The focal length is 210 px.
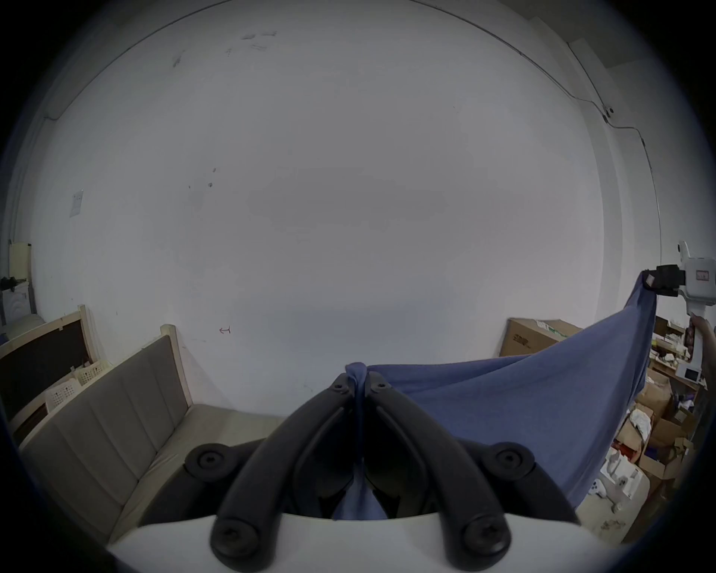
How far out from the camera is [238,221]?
64.8 centimetres

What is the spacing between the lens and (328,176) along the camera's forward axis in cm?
66.4

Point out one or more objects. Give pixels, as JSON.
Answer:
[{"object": "padded bench", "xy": [116, 419]}, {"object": "shirt", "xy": [523, 406]}]

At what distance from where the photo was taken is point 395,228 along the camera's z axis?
0.725 metres

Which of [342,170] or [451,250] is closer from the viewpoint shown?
[342,170]

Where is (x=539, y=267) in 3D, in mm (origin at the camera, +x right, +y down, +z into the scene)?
(965, -105, 854)

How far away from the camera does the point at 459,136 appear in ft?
2.261

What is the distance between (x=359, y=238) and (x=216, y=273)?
1.778ft

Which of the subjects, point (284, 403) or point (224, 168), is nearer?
point (224, 168)

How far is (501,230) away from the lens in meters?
0.784

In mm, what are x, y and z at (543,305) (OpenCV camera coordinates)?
(1059, 102, 904)

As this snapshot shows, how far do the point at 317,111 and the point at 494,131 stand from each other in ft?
2.706

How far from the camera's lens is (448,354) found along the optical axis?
2.783ft

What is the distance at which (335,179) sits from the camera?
2.193ft

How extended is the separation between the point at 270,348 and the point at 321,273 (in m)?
0.348

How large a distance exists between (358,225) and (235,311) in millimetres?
548

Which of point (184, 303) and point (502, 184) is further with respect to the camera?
point (502, 184)

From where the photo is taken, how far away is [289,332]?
0.739 meters
